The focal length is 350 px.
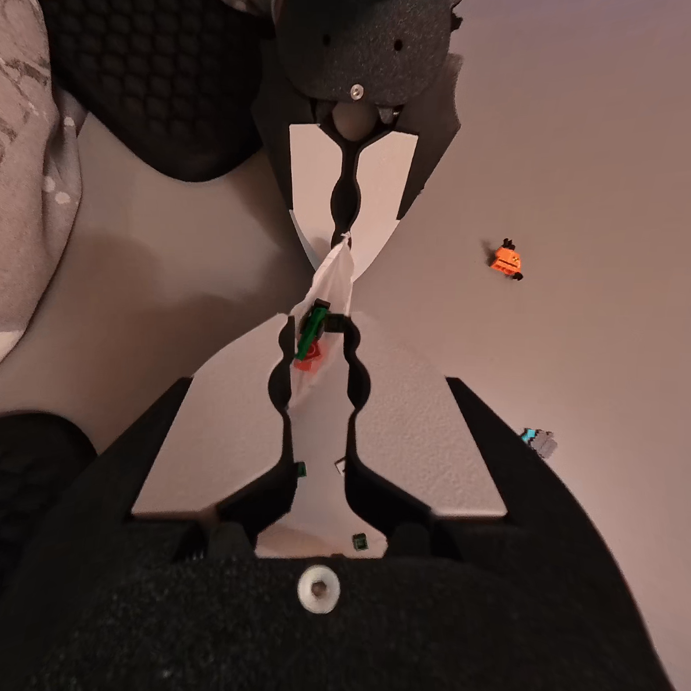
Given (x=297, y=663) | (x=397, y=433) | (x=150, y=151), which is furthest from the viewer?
(x=150, y=151)

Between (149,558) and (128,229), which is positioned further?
(128,229)

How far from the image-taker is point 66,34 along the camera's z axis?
0.216 metres

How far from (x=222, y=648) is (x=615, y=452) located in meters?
0.285

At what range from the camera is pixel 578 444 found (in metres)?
0.248

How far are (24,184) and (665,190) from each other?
42.0cm

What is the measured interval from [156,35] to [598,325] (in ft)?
1.174

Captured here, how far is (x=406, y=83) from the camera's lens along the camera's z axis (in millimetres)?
154

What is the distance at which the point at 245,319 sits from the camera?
23.0cm

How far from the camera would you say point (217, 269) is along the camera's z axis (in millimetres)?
231

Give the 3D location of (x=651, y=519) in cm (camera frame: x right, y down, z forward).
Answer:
(19.7, 11.3, 24.9)

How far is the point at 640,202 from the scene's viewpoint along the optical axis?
0.896 feet

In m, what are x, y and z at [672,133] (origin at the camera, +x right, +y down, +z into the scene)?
(0.240, -0.158, 0.282)

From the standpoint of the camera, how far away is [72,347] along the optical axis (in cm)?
21.4

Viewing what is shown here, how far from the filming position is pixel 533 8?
0.280m

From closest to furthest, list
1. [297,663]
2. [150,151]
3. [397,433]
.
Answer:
[297,663] < [397,433] < [150,151]

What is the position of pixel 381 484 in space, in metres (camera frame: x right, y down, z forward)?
(0.006, 0.027, 0.069)

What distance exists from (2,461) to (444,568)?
0.819 feet

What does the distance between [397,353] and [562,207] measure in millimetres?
234

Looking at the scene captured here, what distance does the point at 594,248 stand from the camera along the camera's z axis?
0.870 feet

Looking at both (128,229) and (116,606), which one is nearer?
(116,606)

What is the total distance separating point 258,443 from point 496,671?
0.169 ft

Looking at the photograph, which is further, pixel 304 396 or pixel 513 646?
pixel 304 396
